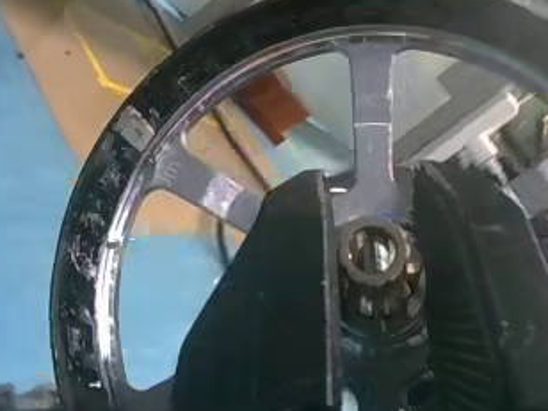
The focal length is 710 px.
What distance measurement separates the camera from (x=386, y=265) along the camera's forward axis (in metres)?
0.09

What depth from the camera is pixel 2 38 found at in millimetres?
609

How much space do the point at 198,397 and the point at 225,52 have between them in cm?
5.9

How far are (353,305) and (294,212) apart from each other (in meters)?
0.02

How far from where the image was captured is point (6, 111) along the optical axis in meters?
0.53

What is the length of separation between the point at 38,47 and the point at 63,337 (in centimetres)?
59.7

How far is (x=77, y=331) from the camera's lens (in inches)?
4.51

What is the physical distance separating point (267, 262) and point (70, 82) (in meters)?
0.63

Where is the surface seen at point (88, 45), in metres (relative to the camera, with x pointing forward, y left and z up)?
(0.769, 0.207, 0.178)

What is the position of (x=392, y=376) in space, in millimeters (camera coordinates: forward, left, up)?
(96, -16, -23)

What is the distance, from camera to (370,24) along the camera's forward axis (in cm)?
10.5

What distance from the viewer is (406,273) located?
93mm

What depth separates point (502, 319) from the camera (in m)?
0.07

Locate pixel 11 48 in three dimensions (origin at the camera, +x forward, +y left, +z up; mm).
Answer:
(606, 230, 137)

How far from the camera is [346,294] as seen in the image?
0.307 feet

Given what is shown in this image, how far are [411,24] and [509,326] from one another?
0.176ft

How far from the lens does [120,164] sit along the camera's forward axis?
0.11 metres
